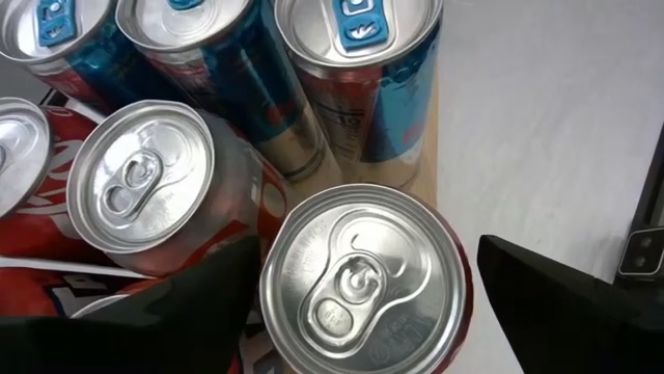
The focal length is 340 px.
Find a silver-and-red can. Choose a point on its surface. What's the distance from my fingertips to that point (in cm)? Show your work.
Where the fingertips would meet: pixel (366, 249), depth ≈ 11.0 cm
Silver-and-red can: pixel (176, 190), depth ≈ 10.6 cm
Ahead = object depth − fingertip depth = 10.6 − 11.0 = -0.4 cm
Right of the fingertips ≈ -6.0 cm
Down from the fingertips ≈ -1.9 cm
Distance = √(ahead² + right² + down²) = √((-0.4)² + (-6.0)² + (-1.9)²) = 6.3 cm
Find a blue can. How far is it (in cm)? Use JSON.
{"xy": [65, 41], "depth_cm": 12.3}
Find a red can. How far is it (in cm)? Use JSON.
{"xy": [39, 292], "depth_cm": 11.7}
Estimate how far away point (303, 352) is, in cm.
8.5
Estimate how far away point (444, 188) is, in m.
0.36
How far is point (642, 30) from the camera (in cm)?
37.6
